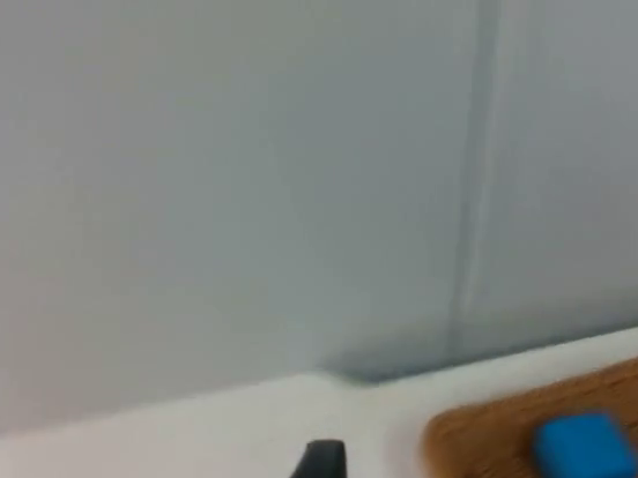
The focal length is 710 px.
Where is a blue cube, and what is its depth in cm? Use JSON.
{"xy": [587, 462], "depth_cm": 50.4}
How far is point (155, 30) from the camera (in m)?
0.361
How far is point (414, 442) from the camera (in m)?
0.568
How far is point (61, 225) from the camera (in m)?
0.446
